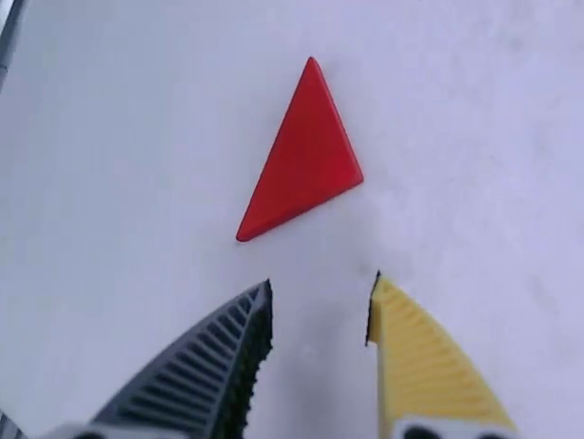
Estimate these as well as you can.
Depth of the red triangle at (x=305, y=158) from the viewer? [meters] Format: JSON Answer: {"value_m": 0.201}
Distance of the point at (x=539, y=368) from the lens? [meters] Format: JSON Answer: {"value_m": 0.144}
is the point at (x=58, y=160) nearer to camera compared to the point at (x=339, y=377)
Format: JSON Answer: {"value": false}
I want to know how far the point at (x=151, y=314) is from the camera. [meters] Format: JSON Answer: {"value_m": 0.239}
is the point at (x=176, y=413) further away than 0.05 m from cam
Format: JSON Answer: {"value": true}
The point at (x=554, y=425) nearer to the lens than the point at (x=120, y=142)? Format: JSON Answer: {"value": true}
